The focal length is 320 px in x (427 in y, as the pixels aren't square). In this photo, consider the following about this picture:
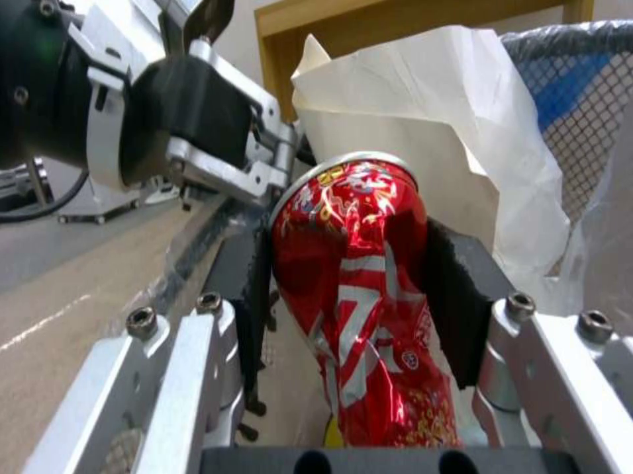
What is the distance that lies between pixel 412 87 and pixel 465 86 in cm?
2.3

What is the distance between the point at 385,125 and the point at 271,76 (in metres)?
1.75

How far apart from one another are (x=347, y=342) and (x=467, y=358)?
0.111 feet

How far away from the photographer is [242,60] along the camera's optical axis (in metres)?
2.31

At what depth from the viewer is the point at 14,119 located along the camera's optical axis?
140mm

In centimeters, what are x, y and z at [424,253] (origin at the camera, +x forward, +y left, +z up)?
(11.8, -3.9, -0.4)

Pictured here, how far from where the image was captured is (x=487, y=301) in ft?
0.27

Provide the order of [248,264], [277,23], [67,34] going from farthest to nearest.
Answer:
[277,23] → [67,34] → [248,264]

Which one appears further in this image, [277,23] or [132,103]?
[277,23]

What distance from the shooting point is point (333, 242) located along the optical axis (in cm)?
10.0

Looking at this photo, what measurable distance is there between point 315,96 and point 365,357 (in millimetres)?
104

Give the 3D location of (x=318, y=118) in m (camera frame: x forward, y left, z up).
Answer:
(0.158, -0.001, 0.043)

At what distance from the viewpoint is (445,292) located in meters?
0.10

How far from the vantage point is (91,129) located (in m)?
0.14

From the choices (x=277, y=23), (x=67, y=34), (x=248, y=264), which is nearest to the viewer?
(x=248, y=264)

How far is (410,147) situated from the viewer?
0.14 meters

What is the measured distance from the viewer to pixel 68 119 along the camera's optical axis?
14.6 centimetres

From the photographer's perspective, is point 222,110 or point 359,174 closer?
point 359,174

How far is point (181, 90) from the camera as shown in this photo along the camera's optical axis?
139mm

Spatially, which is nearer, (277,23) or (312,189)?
(312,189)

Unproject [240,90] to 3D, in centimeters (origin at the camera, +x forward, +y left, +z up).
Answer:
(15.6, 3.7, 5.3)

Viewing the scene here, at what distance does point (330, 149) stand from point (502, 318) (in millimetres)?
101

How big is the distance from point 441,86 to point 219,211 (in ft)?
0.38
